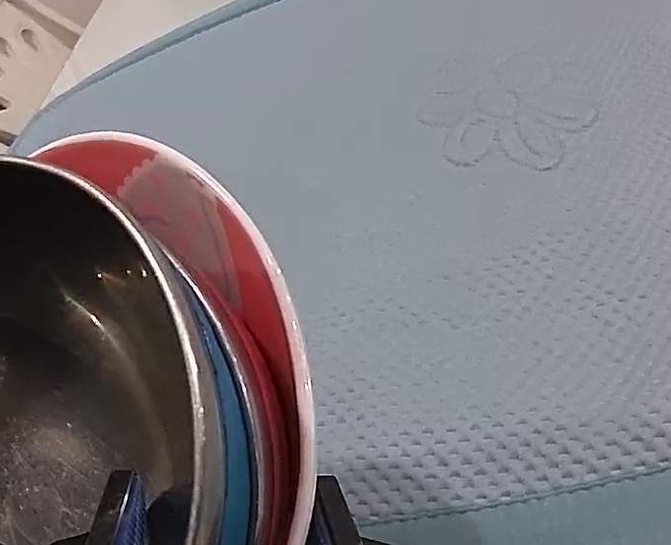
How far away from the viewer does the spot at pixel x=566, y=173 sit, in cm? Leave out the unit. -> 25.5
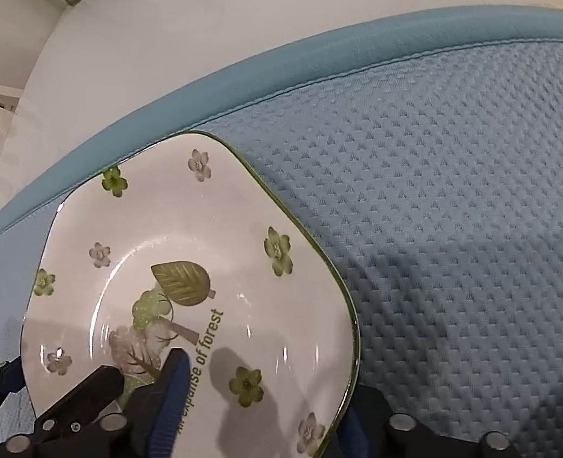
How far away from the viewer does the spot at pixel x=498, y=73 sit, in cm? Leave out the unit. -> 10.8
